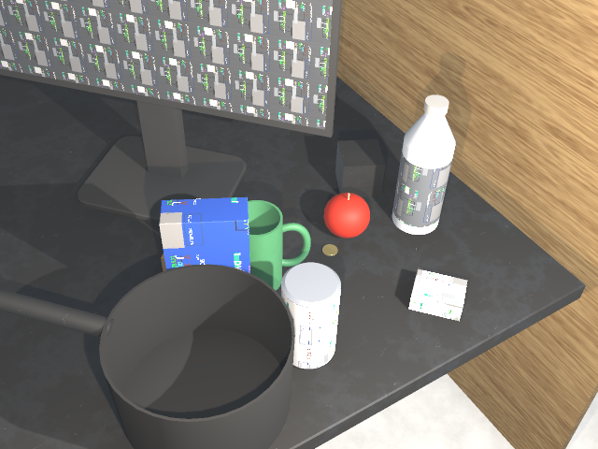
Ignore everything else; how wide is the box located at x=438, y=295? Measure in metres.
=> I'd say 0.063 m.
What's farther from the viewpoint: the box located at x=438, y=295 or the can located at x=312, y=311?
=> Probably the box.
